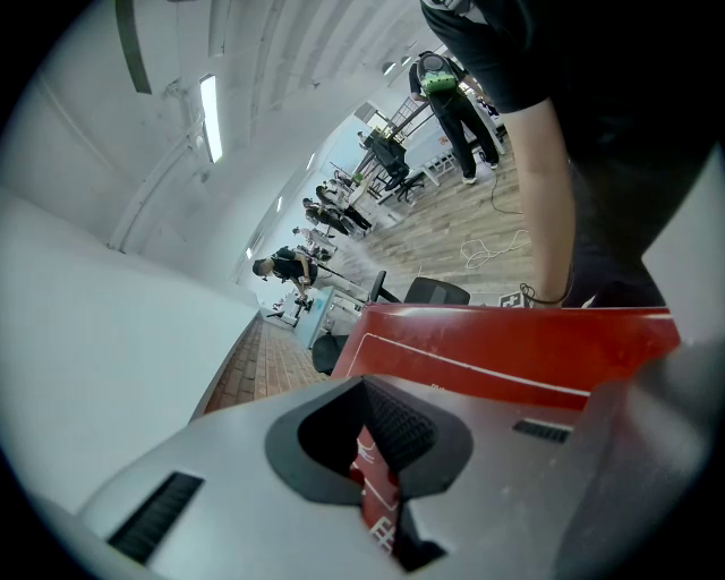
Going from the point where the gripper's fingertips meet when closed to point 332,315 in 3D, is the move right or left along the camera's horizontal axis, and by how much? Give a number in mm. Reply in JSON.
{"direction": "left", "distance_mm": 524}

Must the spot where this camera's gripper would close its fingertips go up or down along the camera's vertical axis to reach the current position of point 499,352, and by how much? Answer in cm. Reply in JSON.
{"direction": "up", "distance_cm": 2.3}

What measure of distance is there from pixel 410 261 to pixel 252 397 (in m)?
2.210

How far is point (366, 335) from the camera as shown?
16.1cm

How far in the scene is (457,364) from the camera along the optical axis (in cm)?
8.2

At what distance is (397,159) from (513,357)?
3553 mm

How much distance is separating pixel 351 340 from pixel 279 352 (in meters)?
1.366

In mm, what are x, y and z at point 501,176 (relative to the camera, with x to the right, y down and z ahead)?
(1819, -1494, 1572)

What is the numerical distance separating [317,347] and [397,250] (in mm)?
2038

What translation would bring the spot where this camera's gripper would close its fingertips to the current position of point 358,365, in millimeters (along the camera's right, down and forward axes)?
(-10, 15, 40)

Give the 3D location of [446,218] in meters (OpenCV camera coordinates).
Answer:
(1.167, -0.993, 2.054)

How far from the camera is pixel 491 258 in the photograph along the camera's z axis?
1.392m

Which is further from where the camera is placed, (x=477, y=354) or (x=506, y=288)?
(x=506, y=288)

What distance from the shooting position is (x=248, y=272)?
320.8 centimetres

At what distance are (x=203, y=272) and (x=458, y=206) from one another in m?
4.241

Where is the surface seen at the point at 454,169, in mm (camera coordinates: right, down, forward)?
(1611, -2093, 2324)

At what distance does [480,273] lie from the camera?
1429 mm

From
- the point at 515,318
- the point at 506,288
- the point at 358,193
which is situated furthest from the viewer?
the point at 358,193

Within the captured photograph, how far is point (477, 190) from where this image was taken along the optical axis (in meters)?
1.804

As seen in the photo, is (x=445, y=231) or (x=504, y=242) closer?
(x=504, y=242)

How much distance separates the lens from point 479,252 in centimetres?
151.4

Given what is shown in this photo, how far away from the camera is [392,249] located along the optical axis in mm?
2676

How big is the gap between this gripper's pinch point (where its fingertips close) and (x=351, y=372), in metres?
0.051

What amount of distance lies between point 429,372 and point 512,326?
53 mm

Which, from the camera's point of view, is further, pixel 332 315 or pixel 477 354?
pixel 332 315

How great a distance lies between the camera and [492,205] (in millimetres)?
1568

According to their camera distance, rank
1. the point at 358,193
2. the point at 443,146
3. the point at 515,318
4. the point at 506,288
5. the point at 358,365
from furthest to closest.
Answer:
the point at 358,193, the point at 443,146, the point at 506,288, the point at 358,365, the point at 515,318
